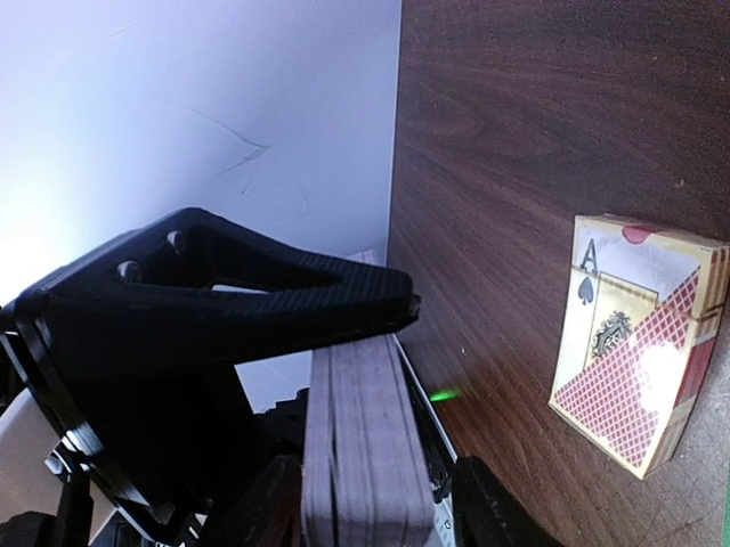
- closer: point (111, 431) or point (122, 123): Point (111, 431)
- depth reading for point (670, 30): 3.7 inches
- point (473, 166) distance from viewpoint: 10.1 inches
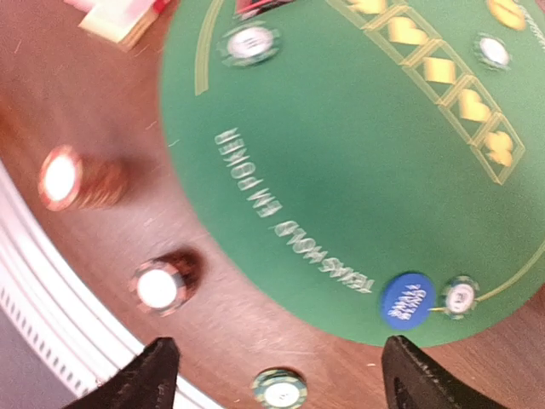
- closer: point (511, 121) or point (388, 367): Point (388, 367)
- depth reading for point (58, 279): 8.4 inches
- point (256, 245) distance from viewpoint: 8.3 inches
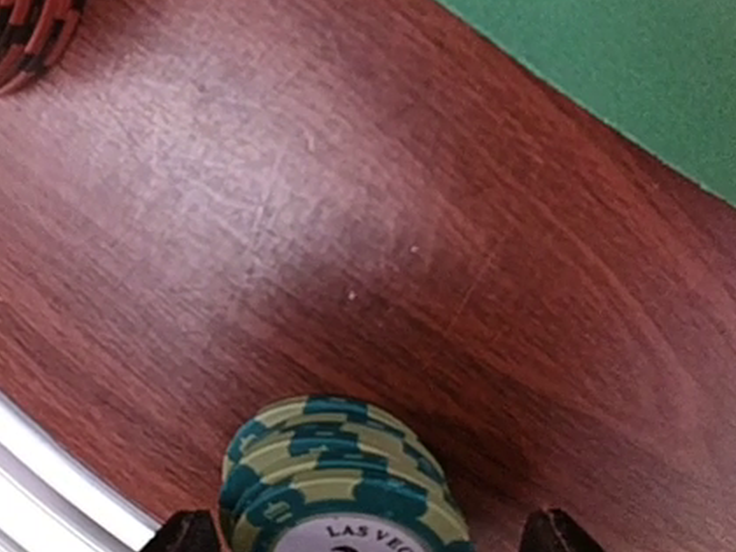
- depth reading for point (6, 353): 4.1 inches
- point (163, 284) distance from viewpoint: 3.8 inches
